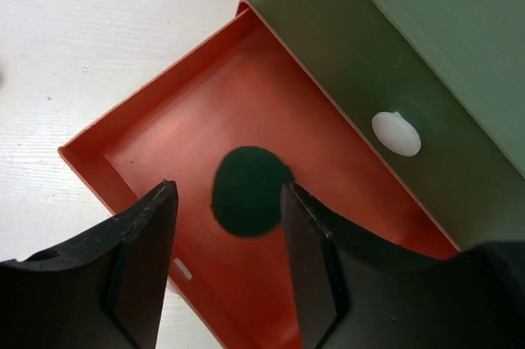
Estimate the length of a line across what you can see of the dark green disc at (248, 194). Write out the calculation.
Physical size: about 6.0 cm
Edges: (235, 235), (264, 149)
Size in pixels = sqrt((264 - 235)^2 + (235 - 149)^2) = 91 px
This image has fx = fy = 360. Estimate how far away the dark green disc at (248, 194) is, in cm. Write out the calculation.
Depth = focal length * physical size / size in pixels = 360 * 6.0 / 91 = 23.7 cm
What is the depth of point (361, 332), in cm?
6.1
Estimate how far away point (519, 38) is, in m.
0.118
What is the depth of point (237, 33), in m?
0.227
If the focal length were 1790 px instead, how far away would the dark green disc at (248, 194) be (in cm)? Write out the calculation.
Depth = focal length * physical size / size in pixels = 1790 * 6.0 / 91 = 118.0 cm
